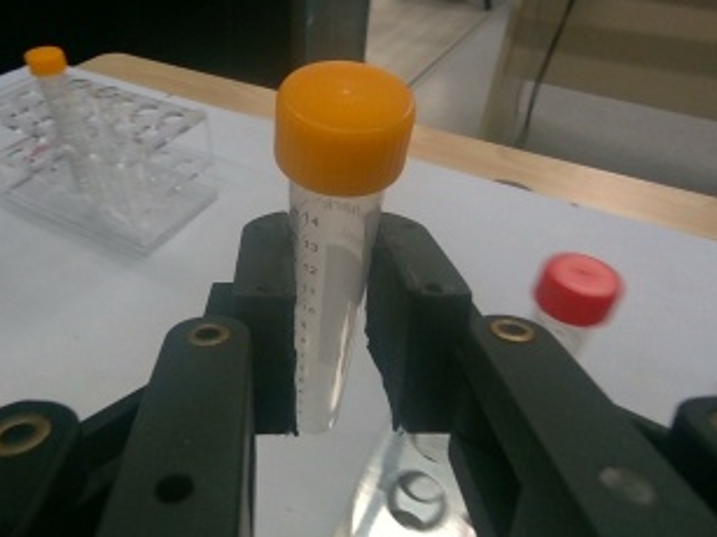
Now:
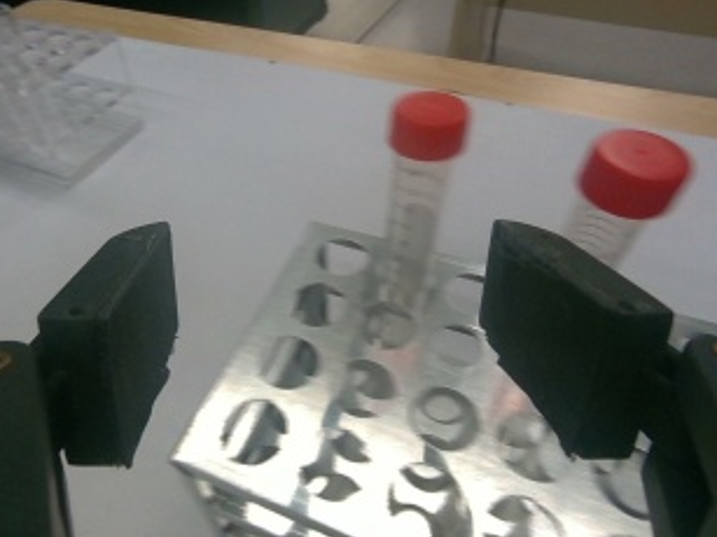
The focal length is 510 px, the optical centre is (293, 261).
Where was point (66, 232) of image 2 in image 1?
[144, 302]
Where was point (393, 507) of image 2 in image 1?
out of view
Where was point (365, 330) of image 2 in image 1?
hidden
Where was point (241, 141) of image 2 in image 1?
hidden
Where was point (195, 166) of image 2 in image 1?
hidden
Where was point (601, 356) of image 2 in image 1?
on the gripper
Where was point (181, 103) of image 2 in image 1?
[252, 175]
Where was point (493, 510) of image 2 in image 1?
out of view
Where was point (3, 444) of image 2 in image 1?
on the gripper
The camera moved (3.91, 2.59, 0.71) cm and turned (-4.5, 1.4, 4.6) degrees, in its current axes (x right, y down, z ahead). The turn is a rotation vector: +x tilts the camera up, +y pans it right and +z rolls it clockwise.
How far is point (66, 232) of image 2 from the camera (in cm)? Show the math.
Match in image 1: (144, 302)
Lens distortion: small
Corrected for the turn = (144, 302) rotated by (4.5, -1.4, -4.6) degrees = (133, 274)
Disparity in x = 133 - 66 = 67 px
Pixels from centre = 133 - 293 = -160 px
Depth = (focal length * move right - pixels from centre * move ahead) / disparity = (510 * 3.91 - (-160) * 0.71) / 67 = (1994.1 - (-113.6)) / 67 = 2107.7 / 67 = 31.5 cm
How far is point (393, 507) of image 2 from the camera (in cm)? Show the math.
Match in image 1: out of view, so can't triangulate
Depth by eye ≈ 12.3 cm
